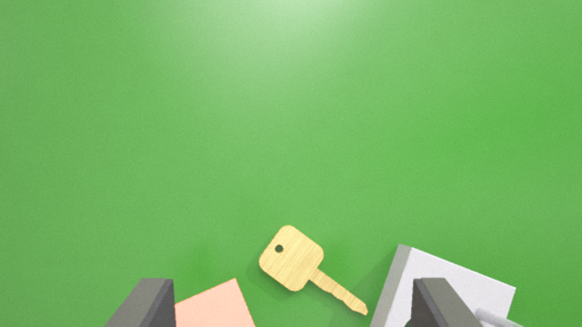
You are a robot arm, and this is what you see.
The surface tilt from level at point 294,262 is 0 degrees.
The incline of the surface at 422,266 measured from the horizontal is 0 degrees.
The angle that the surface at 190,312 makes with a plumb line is 90 degrees.
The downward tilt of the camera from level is 83 degrees.
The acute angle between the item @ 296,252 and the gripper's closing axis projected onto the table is 37 degrees.
